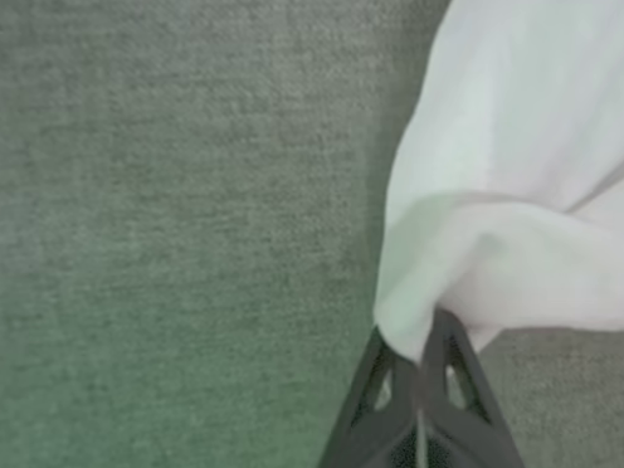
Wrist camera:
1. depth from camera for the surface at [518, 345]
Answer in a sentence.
Along the camera's viewing axis, the surface at [518, 345] is 4.3 in out.
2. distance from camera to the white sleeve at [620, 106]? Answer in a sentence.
The image puts the white sleeve at [620, 106] at a depth of 3.7 in.
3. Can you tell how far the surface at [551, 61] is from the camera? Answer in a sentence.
The distance from the camera to the surface at [551, 61] is 3.6 in.
